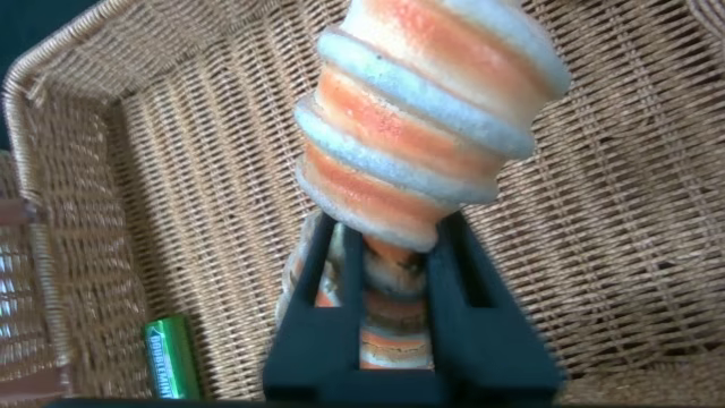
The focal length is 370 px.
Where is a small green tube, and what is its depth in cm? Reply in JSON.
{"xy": [170, 354], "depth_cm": 24.7}
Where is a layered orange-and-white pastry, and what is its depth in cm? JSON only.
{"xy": [425, 125], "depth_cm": 7.6}
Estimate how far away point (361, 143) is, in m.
0.080
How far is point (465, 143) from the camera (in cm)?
7.8
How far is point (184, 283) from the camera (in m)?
0.271
